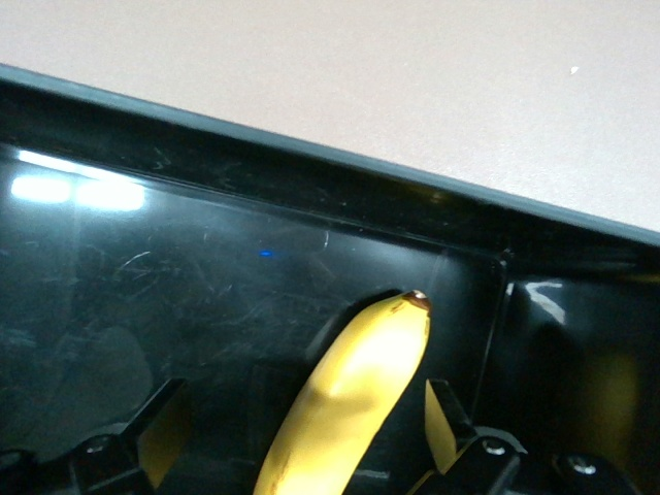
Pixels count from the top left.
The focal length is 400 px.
[INFO] the banana located at column 356, row 396 lateral offset relative to the gripper (centimeters; use signs: + is left): -2.0
[INFO] wrist frame vert delta from the tool axis to the banana located at column 356, row 396 (centimeters; positive means up): +0.2
